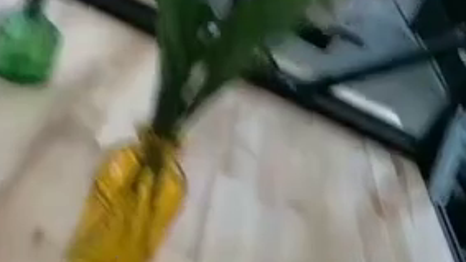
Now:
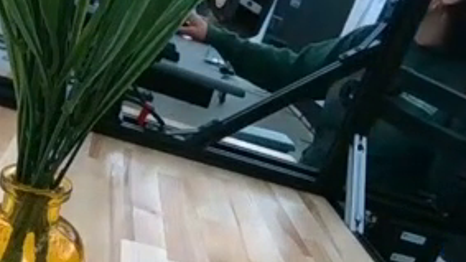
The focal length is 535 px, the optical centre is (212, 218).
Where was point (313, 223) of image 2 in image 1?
[396, 186]
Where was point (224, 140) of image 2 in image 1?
[332, 89]
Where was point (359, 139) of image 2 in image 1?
[462, 109]
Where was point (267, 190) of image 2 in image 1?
[361, 147]
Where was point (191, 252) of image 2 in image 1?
[274, 195]
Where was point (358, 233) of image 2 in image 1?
[438, 204]
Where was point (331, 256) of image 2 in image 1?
[404, 222]
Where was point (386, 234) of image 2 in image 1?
out of view
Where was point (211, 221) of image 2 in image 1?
[300, 169]
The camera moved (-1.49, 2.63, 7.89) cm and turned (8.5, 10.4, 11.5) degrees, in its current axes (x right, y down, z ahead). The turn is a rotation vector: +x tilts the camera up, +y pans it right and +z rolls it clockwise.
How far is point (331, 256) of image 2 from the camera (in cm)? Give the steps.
Match in image 1: (404, 222)
Lens distortion: small
Without the rotation = (404, 222) rotated by (-8.5, -10.4, -11.5) degrees = (306, 272)
Disparity in x = 306 - 331 = -25 px
Pixels from centre = 306 - 212 = 94 px
Depth = (focal length × move right - pixels from centre × move ahead) / disparity = (535 × (-1.49) - 94 × 7.89) / (-25) = (-797.15 - 741.66) / (-25) = -1538.81 / (-25) = 61.6 cm
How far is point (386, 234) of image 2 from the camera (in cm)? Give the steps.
Match in image 1: out of view, so can't triangulate
Depth by eye ≈ 86.5 cm
